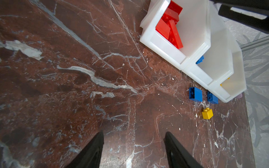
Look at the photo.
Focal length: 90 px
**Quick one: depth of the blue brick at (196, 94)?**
25.6 centimeters

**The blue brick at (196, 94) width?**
3.8 centimeters

